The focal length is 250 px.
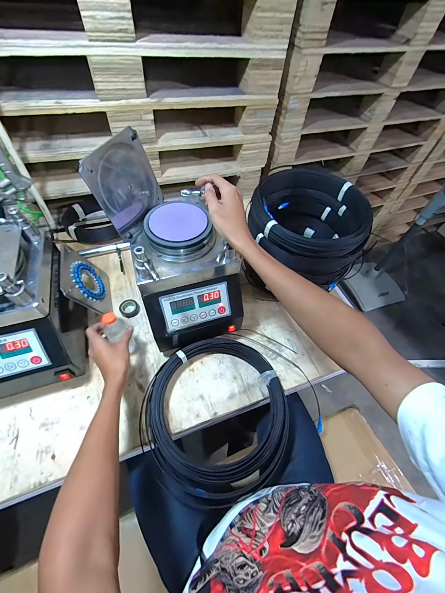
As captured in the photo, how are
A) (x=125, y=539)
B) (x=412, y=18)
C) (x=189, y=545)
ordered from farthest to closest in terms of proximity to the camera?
(x=412, y=18)
(x=125, y=539)
(x=189, y=545)

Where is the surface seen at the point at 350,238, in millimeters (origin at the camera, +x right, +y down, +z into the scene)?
(289, -131, 554)

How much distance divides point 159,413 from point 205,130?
0.946m

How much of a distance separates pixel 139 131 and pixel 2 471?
952 mm

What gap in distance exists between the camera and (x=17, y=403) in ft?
1.860

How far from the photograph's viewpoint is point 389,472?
2.063 feet

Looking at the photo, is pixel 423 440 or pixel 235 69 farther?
pixel 235 69

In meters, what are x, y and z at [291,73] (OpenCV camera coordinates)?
(0.231, -0.744, 0.815)

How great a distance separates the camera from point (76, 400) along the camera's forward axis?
0.574 metres

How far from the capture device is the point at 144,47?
2.119ft

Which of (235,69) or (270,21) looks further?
(235,69)

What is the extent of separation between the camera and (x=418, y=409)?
0.852 feet

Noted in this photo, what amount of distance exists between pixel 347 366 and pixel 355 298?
5.336 feet

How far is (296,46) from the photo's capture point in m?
0.763

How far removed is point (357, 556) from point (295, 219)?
77.9 cm

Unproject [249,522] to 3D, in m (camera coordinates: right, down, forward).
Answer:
(0.040, 0.336, 0.363)

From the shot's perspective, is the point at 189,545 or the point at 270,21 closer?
the point at 189,545

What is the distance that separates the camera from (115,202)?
18.80 inches

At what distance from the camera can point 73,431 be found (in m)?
0.541

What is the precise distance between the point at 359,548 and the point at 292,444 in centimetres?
36.0

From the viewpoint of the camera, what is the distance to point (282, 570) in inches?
9.86

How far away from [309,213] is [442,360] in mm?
1545

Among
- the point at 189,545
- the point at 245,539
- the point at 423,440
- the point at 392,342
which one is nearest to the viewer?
the point at 423,440
